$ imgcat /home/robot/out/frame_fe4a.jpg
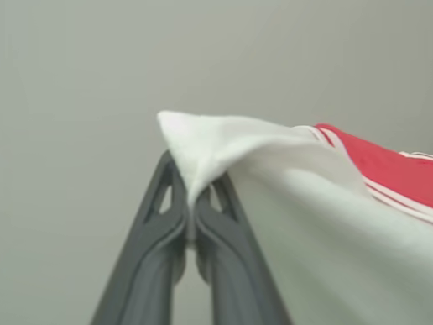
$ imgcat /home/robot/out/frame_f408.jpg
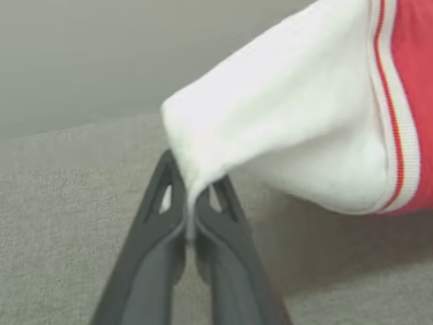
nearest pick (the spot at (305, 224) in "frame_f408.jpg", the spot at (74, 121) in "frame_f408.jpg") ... The spot at (305, 224) in "frame_f408.jpg".
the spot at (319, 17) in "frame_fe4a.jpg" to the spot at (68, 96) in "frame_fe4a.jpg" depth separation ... 8.4 cm.
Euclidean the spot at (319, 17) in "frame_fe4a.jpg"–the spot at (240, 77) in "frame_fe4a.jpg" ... 13.8 cm.
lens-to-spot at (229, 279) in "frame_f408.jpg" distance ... 7.1 cm.
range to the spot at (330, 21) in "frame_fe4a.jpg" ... 56.6 cm.
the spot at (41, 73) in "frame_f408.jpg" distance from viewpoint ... 52.5 cm.
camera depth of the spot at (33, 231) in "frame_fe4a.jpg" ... 50.7 cm.
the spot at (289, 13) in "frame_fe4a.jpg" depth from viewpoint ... 54.3 cm.
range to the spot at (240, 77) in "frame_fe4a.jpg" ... 54.3 cm.
